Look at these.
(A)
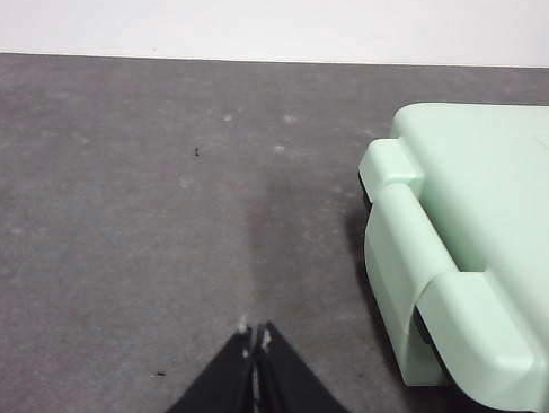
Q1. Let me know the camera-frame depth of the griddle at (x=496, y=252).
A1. 8.2 in

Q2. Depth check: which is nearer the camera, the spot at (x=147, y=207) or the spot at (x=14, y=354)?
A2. the spot at (x=14, y=354)

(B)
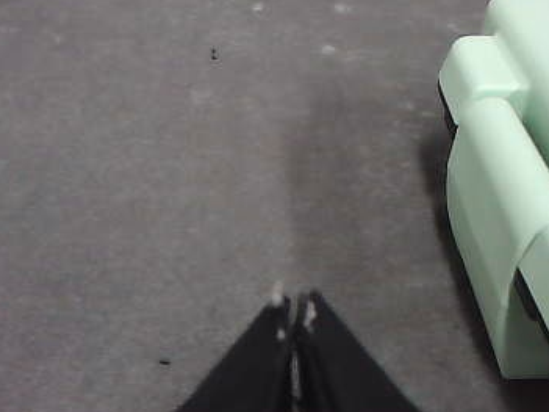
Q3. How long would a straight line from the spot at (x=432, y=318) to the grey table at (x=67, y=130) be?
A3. 8.4 in

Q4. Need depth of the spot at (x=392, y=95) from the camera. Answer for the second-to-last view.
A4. 23.9 in

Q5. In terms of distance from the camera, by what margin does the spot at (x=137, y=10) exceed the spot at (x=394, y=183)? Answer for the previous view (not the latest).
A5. 14.5 in

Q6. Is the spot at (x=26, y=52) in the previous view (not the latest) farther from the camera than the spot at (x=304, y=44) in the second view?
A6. yes

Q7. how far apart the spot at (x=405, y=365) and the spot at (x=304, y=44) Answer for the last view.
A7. 10.5 in

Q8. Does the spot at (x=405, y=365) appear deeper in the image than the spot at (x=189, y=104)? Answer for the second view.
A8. no

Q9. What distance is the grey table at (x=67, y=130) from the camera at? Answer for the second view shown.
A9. 14.7 in

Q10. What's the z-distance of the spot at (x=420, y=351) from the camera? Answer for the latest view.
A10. 10.4 in

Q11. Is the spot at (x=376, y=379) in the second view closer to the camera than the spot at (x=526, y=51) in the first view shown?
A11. yes

